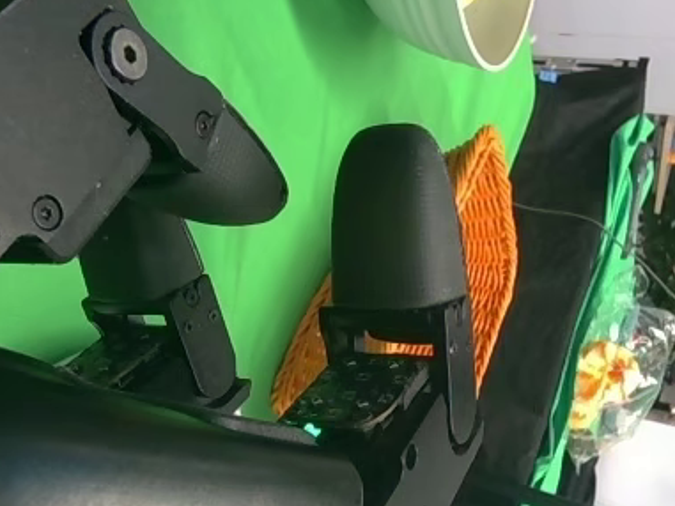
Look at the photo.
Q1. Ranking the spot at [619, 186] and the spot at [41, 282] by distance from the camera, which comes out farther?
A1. spot at [619, 186]

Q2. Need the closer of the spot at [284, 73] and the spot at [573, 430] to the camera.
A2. spot at [284, 73]

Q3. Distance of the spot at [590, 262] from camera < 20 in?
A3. No

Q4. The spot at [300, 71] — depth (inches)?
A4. 16.8

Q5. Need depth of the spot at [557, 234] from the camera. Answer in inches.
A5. 43.5

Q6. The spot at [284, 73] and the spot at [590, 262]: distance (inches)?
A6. 31.2

